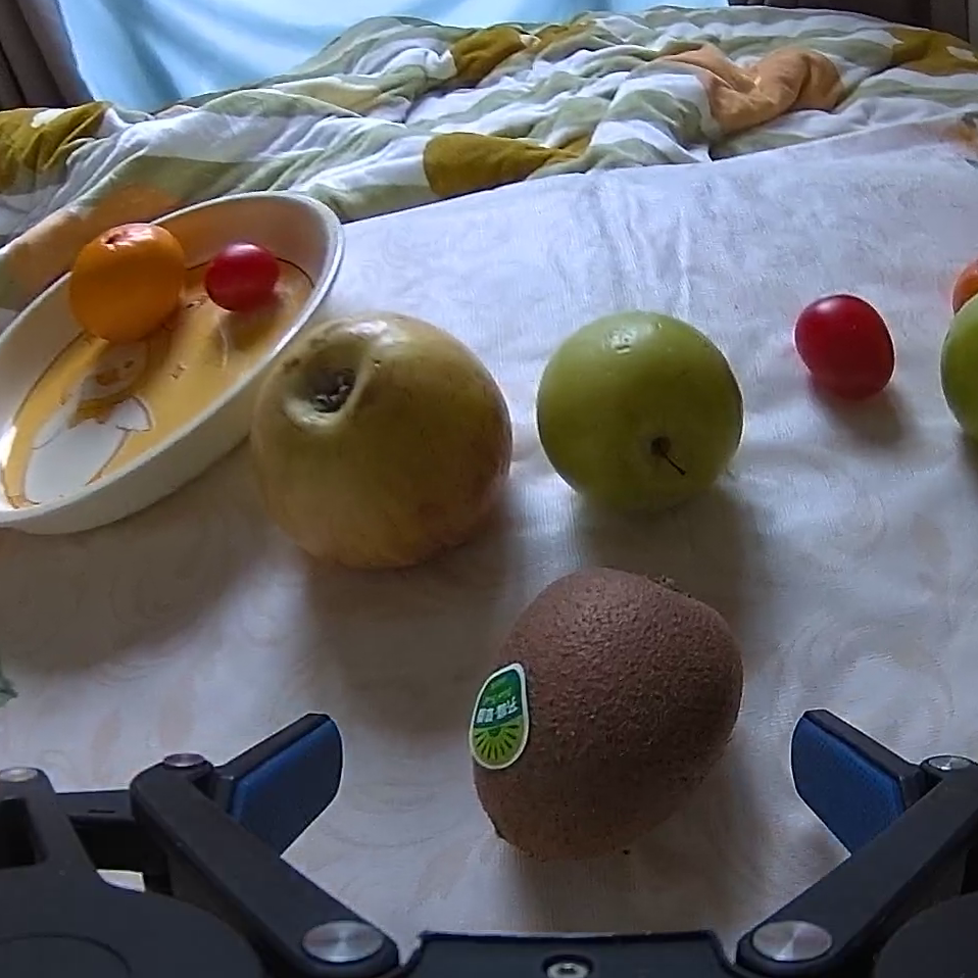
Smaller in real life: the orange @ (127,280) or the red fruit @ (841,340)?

The red fruit

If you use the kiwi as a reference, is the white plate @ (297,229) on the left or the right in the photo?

Left

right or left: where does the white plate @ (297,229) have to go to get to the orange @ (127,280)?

Left

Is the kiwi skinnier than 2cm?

No

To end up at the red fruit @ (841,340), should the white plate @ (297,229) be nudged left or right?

Right

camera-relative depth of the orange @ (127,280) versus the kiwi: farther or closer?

Farther

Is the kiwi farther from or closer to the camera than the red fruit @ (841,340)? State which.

Closer

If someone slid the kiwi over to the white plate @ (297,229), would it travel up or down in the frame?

Up

